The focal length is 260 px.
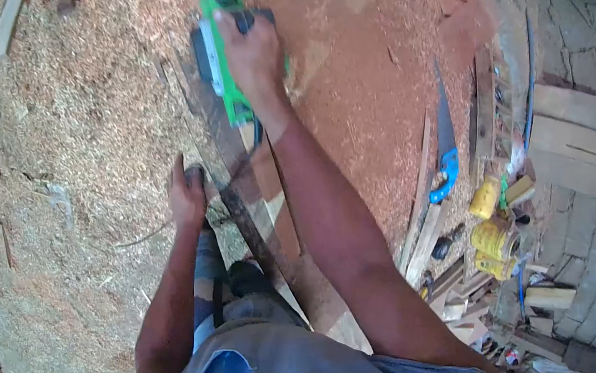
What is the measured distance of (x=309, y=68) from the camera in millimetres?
498

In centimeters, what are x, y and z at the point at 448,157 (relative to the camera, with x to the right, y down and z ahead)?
(46.4, -8.3, 68.3)

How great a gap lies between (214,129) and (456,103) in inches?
26.16

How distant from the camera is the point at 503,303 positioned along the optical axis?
1300 millimetres

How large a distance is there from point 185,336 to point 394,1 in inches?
33.08

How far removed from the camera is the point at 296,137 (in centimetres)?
30.4

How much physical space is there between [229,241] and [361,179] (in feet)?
2.859

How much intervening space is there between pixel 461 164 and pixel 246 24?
74.2 cm

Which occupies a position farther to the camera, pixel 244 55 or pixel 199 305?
pixel 199 305

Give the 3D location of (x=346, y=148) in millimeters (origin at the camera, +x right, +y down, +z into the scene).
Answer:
(110, -85, 566)

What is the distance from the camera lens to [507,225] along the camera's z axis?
2.467 ft

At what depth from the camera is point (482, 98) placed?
64.0 cm

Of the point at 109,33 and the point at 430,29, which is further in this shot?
the point at 430,29

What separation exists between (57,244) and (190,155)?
89.9 centimetres

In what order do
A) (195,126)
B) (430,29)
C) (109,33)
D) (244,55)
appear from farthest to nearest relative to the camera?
(195,126) → (430,29) → (109,33) → (244,55)

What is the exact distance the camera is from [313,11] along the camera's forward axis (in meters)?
0.448

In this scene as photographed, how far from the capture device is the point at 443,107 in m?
0.621

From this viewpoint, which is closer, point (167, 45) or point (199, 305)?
point (167, 45)

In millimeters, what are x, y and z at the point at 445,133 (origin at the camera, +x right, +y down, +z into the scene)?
(437, -152, 650)

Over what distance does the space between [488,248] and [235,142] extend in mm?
1008

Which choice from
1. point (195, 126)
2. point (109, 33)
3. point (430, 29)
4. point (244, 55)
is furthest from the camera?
point (195, 126)

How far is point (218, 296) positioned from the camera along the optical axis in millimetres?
572

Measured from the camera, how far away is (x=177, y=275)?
0.362 m
